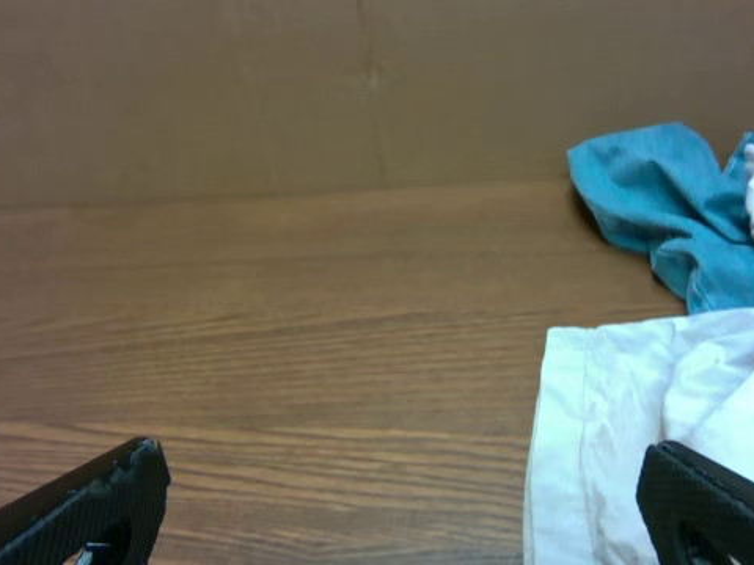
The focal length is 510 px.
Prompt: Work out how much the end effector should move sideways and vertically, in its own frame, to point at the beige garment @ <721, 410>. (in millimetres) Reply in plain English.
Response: It's 137 millimetres to the right and 70 millimetres down.

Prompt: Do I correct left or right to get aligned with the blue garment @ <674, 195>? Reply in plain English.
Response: It's right for the blue garment @ <674, 195>.

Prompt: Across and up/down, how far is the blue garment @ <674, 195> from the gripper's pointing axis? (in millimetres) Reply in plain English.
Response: The alignment correction needed for the blue garment @ <674, 195> in gripper coordinates is 228 millimetres to the right and 41 millimetres down.

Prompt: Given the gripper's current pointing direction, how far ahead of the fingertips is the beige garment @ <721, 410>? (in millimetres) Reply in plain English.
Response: About 104 millimetres along the axis.

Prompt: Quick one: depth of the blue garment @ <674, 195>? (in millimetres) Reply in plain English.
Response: Estimated at 429 millimetres.

